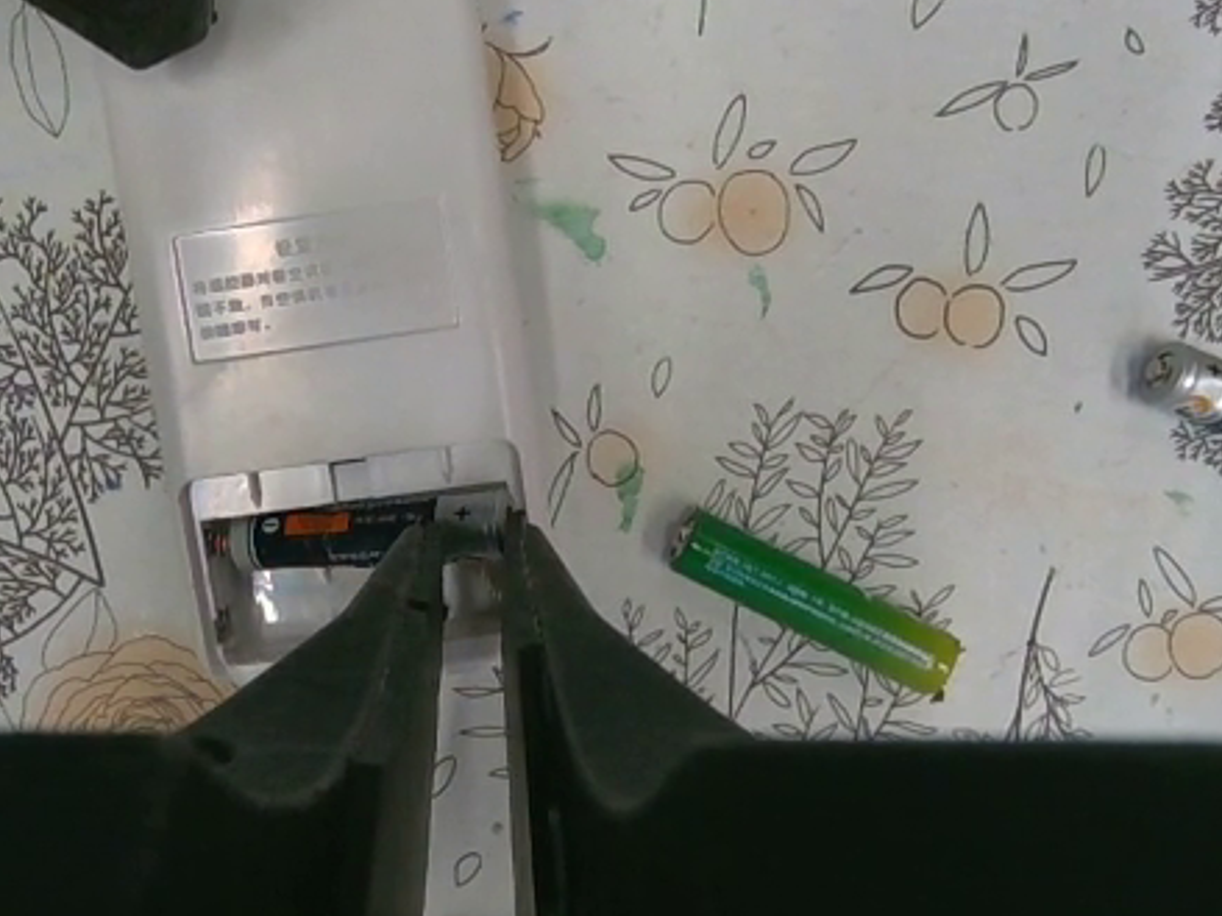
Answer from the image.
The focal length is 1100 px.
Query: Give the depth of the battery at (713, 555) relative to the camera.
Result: 6.2 inches
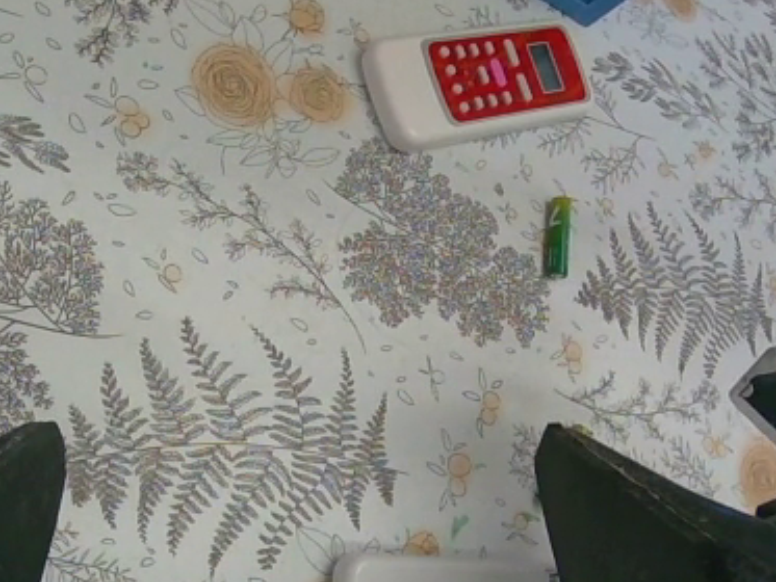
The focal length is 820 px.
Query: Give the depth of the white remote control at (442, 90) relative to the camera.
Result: 15.2 inches
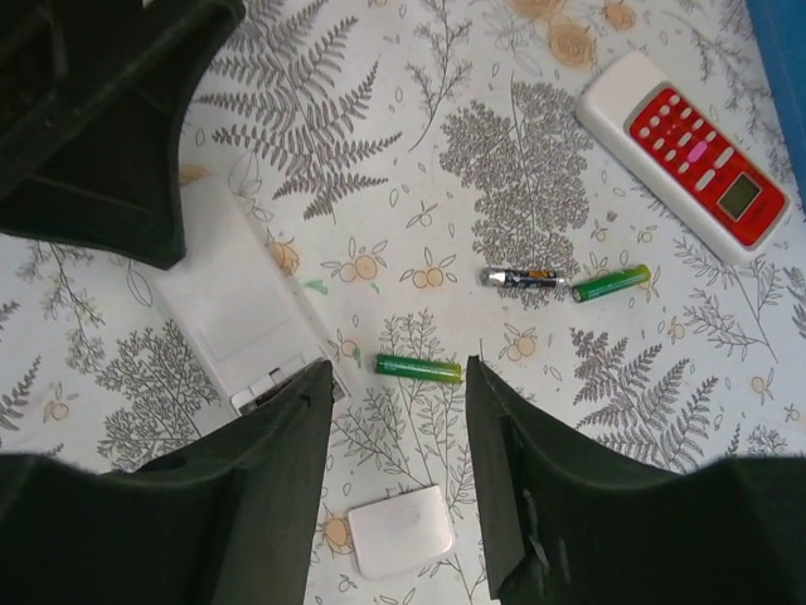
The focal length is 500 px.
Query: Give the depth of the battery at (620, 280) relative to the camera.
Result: 10.5 inches
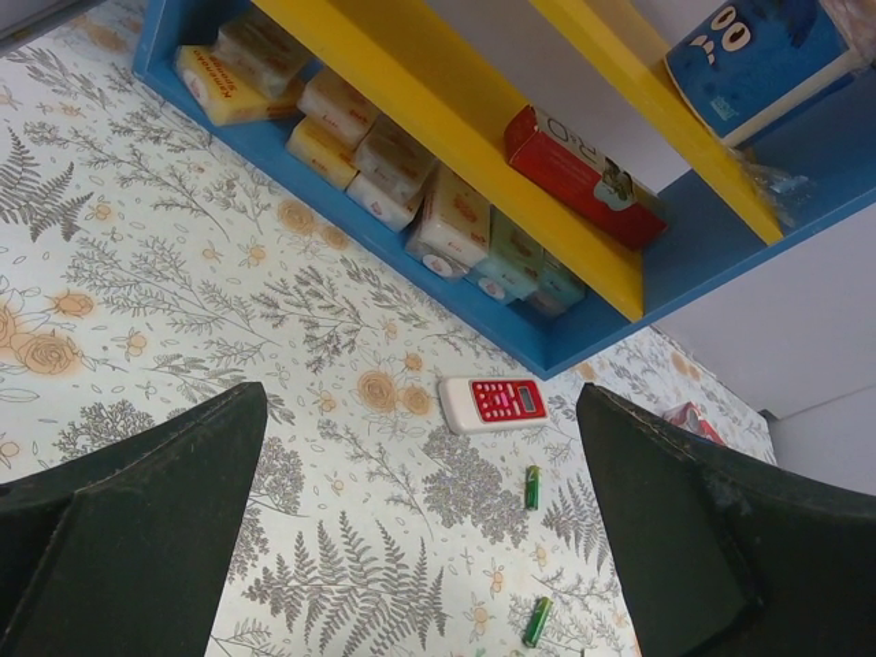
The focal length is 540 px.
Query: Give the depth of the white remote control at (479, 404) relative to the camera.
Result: 20.1 inches
